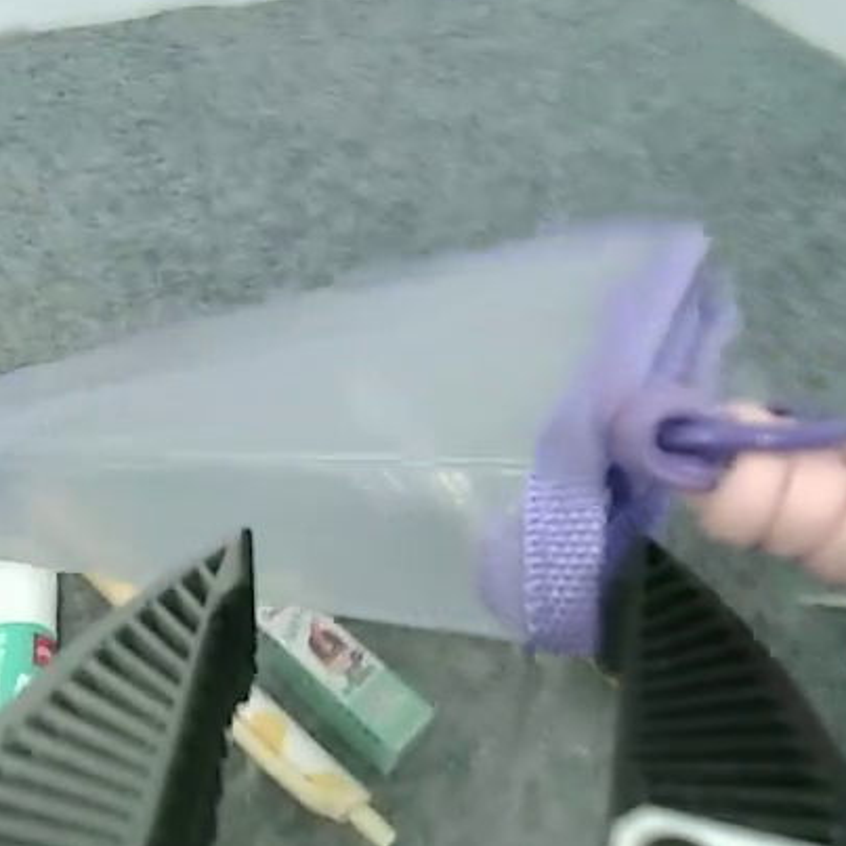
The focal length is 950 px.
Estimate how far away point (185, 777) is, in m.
0.086
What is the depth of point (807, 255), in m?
0.460
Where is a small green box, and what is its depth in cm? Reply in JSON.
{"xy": [313, 656], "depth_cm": 24.9}
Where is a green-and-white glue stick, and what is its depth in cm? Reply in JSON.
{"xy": [19, 595], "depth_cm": 24.0}
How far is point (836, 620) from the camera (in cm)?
30.5
